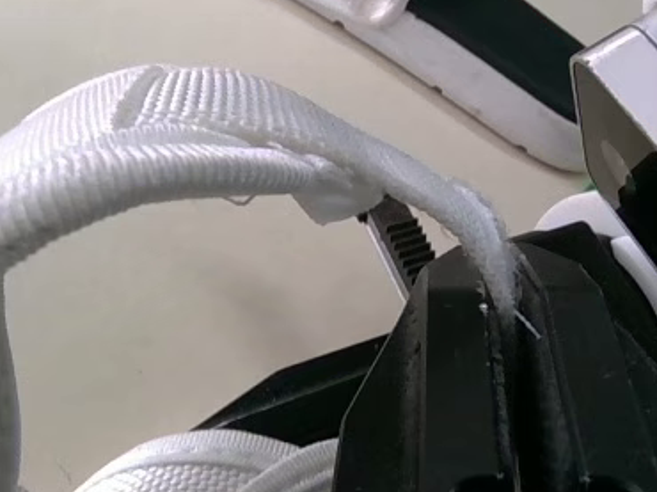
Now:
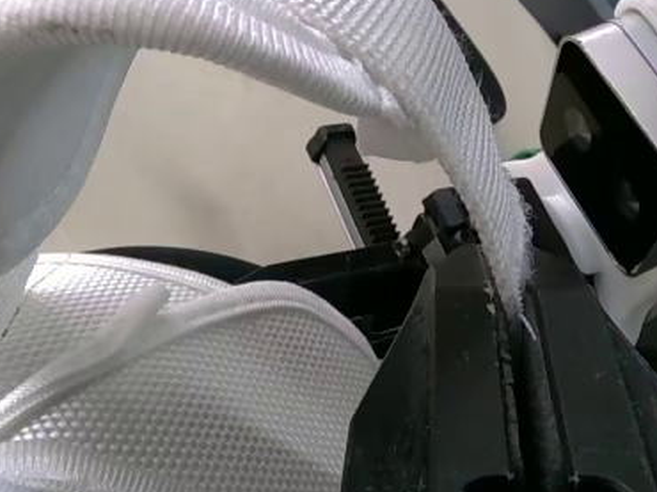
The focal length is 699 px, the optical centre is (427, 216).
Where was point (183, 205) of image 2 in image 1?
[299, 337]
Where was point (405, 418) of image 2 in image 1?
on the gripper
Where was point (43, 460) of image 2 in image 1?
out of view
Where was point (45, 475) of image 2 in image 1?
out of view
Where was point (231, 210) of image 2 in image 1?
[350, 326]
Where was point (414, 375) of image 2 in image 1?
on the gripper
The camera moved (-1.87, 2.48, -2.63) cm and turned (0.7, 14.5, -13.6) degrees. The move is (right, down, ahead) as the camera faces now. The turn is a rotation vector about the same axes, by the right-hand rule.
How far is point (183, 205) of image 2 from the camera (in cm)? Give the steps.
Match in image 1: (299, 337)
Lens distortion: small
Without the rotation = (299, 337) rotated by (-0.7, -14.5, 13.6) degrees = (75, 298)
Disparity in x = 75 - 183 = -108 px
Pixels from centre = 75 - 427 = -352 px
Depth = (focal length * move right - pixels from centre * move ahead) / disparity = (699 * (-1.87) - (-352) * (-2.63)) / (-108) = (-1307.13 - 925.76) / (-108) = -2232.89 / (-108) = 20.7 cm
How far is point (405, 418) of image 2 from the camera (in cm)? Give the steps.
Match in image 1: it moves with the camera, so can't triangulate
Depth by eye ~ 6.7 cm
